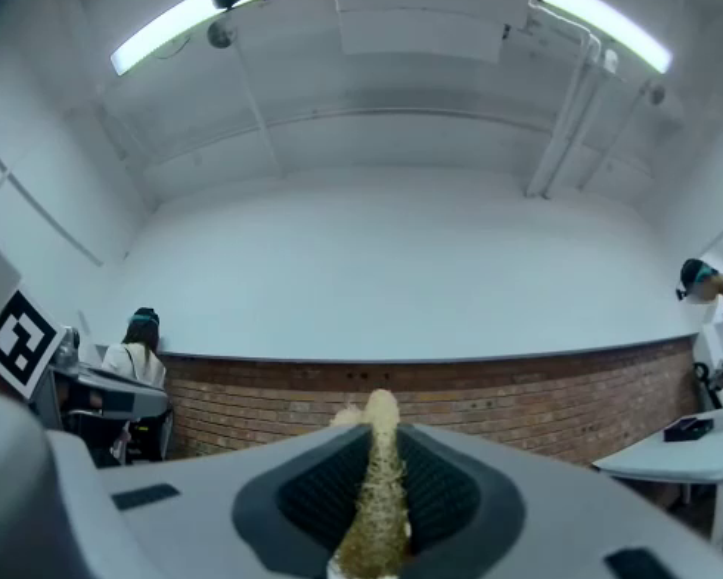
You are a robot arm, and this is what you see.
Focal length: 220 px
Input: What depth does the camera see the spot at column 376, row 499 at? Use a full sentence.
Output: Seen from the camera, the spot at column 376, row 499 lies at a depth of 80 millimeters.
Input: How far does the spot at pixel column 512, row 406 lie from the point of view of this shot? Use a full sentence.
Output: In camera coordinates, the spot at pixel column 512, row 406 has a depth of 905 millimeters.
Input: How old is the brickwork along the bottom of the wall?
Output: Can't tell from the photo.
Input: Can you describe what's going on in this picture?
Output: A wide-angle view past dark gripper fingers with a fuzzy yellowish object between them shows a room with a white wall above a low brick section, and people wearing headgear at the left and right sides.
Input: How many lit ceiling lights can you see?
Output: There are two lit ceiling lights.
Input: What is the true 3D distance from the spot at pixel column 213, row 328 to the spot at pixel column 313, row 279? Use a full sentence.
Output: The distance separating the spot at pixel column 213, row 328 and the spot at pixel column 313, row 279 is roughly 661 millimeters.
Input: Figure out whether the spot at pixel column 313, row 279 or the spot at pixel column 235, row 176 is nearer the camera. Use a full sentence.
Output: Checking the spot at pixel column 235, row 176 against the spot at pixel column 313, row 279, the one with less depth is the spot at pixel column 313, row 279.
